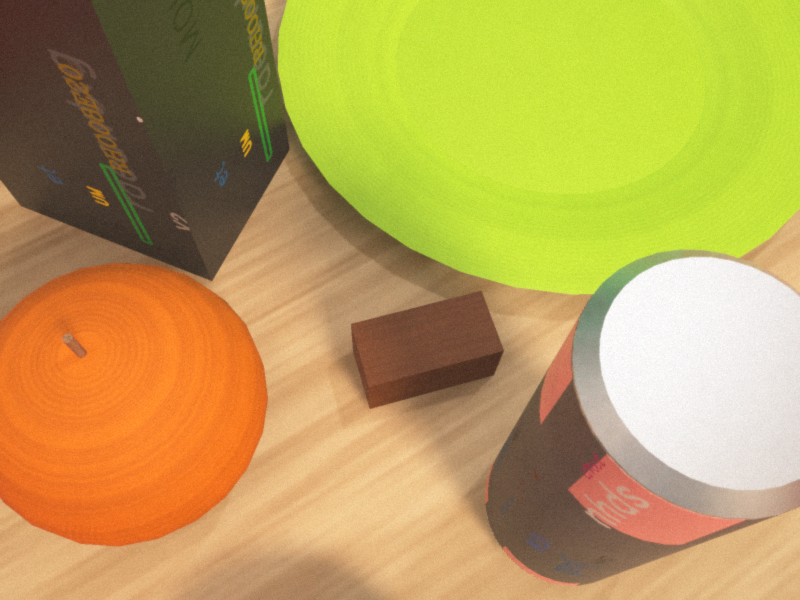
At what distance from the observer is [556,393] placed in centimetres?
15.3

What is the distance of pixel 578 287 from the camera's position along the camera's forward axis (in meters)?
0.28

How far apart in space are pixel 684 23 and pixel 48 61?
0.28 m

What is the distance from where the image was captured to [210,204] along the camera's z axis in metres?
0.26

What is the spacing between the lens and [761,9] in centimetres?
34.5

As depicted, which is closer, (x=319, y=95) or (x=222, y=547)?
(x=222, y=547)

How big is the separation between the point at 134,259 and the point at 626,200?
197mm

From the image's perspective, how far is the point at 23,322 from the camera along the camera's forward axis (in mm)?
203

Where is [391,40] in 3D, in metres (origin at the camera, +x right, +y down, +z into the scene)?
(-0.004, -0.117, 0.340)

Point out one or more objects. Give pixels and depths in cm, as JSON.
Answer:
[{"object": "block", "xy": [426, 349], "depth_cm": 25.4}]

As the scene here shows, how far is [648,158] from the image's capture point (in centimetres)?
31.7

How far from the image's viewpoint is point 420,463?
0.861 feet

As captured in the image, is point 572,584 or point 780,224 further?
point 780,224

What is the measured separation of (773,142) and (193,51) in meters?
0.23

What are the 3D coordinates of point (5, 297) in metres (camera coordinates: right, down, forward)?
(-0.150, -0.001, 0.285)

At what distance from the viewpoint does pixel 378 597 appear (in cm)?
24.3

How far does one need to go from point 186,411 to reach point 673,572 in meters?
0.17

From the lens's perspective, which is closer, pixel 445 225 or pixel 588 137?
pixel 445 225
